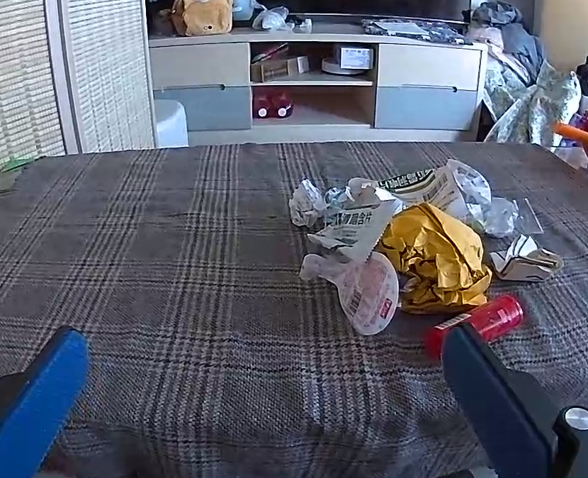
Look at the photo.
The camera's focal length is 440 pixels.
Prompt: How far into the scene is the surface at <293, 425>, counting from the camera? Roughly is fine.
Response: 11 inches

Prompt: Is the surface at <487, 157> nearer to the point the photo was taken from than the surface at <232, 386>?
Response: no

Prompt: Find the depth of the surface at <268, 198>. Roughly is fine.
Response: 22 inches

Prompt: What's the range from the camera to the surface at <394, 224>? Roughly is fine.
Response: 14 inches

